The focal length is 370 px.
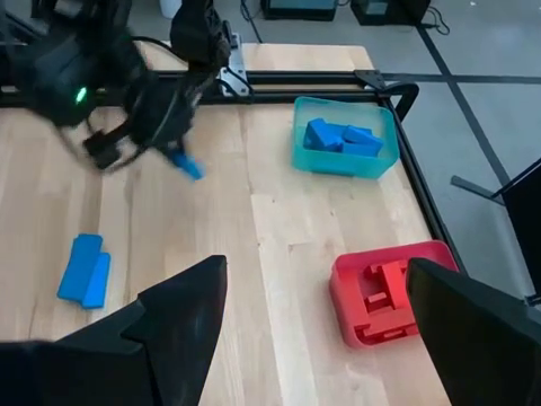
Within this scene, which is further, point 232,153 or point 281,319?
point 232,153

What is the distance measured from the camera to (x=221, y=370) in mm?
476

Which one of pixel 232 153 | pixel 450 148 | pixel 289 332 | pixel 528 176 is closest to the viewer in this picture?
pixel 289 332

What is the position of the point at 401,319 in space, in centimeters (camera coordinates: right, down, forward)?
(18.0, 16.0, 48.9)

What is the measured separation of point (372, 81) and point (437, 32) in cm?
219.1

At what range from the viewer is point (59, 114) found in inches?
13.89

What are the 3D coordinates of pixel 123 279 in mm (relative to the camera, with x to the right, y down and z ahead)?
(-208, 108, 523)

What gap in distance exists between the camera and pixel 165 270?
1.760 ft

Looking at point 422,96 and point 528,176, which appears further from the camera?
point 422,96

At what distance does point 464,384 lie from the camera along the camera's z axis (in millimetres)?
77

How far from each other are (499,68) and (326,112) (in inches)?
90.35

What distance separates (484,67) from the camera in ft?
7.723

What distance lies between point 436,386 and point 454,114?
1.945m

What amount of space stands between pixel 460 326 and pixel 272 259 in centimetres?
49.0

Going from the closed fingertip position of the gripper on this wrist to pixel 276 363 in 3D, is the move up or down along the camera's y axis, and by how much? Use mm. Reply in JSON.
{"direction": "down", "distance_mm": 197}

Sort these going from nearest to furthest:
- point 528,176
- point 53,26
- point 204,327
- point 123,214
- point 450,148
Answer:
point 204,327 → point 53,26 → point 123,214 → point 528,176 → point 450,148

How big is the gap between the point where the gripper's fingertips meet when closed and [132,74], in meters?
0.375

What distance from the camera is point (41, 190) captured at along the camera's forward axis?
57.9 centimetres

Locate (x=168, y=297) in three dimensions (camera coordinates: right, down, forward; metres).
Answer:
(-0.021, 0.019, 0.074)

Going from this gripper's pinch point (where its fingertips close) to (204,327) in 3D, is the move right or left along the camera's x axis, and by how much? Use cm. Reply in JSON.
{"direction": "left", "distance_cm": 3.1}

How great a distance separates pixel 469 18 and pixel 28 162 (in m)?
3.082

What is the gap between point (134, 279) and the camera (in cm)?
52.5

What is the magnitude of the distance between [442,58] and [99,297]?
254.3cm

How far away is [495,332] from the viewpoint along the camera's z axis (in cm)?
6.8

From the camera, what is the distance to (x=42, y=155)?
24.09 inches

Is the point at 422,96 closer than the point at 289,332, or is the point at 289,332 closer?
the point at 289,332

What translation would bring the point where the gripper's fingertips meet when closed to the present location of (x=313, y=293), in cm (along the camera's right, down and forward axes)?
(5.0, 11.7, 43.5)
